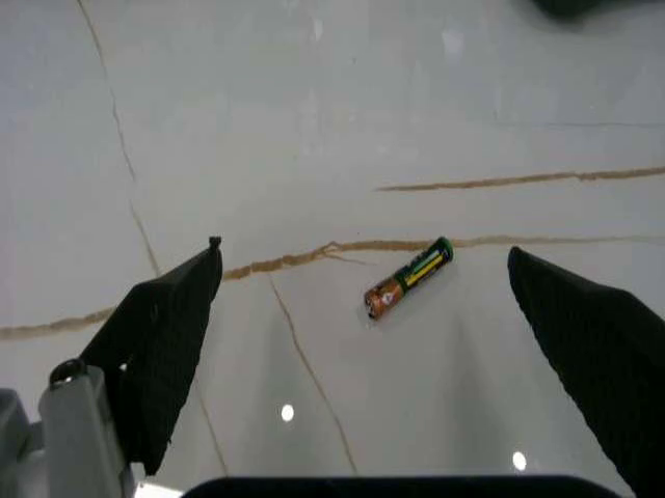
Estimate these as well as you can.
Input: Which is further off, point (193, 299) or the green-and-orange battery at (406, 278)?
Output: Looks like the green-and-orange battery at (406, 278).
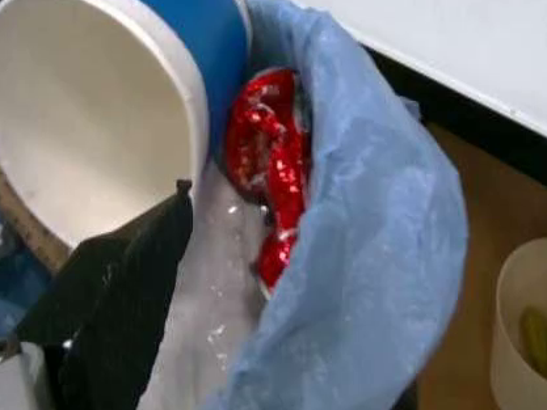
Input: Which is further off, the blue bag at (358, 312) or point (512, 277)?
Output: Looks like point (512, 277).
